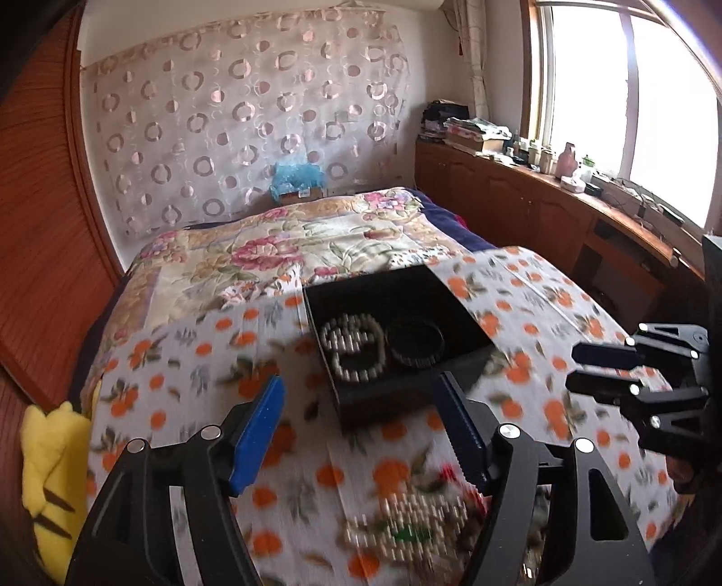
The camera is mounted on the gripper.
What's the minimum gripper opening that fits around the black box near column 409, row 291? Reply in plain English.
About 13.6 centimeters.
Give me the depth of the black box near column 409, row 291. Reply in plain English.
About 28.8 centimeters from the camera.
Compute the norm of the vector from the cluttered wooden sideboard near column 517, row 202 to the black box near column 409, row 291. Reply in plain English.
It's about 140.3 centimeters.
